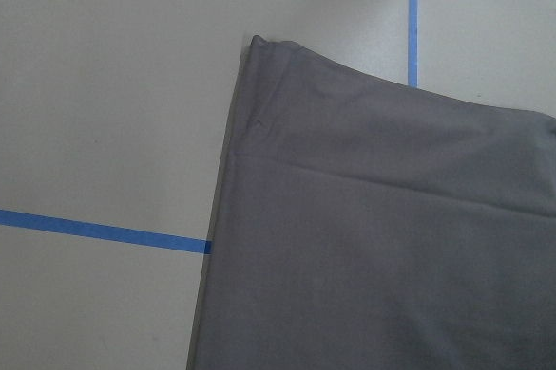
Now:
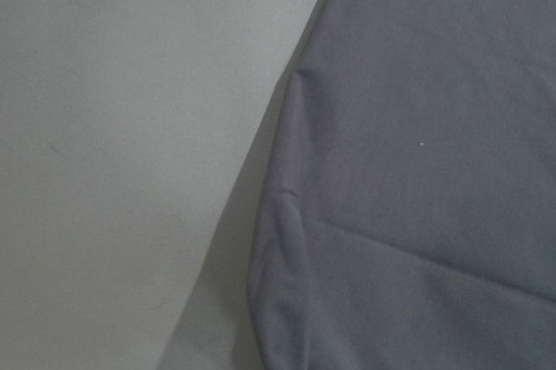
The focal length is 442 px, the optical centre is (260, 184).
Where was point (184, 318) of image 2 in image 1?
out of view
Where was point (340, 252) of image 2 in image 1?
out of view
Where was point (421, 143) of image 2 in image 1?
out of view
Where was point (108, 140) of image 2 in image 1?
out of view
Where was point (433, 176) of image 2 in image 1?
out of view
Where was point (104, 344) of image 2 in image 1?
out of view
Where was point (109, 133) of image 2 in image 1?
out of view
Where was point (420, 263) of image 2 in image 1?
out of view
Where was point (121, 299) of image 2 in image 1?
out of view
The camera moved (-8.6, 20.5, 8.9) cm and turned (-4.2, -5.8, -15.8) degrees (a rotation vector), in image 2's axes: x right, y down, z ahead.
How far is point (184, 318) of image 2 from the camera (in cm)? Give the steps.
Same point in image 1: out of view, so can't triangulate
Depth by eye ≈ 19.2 cm
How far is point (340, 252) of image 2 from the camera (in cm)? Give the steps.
Same point in image 1: out of view, so can't triangulate
Depth by eye ≈ 20.5 cm
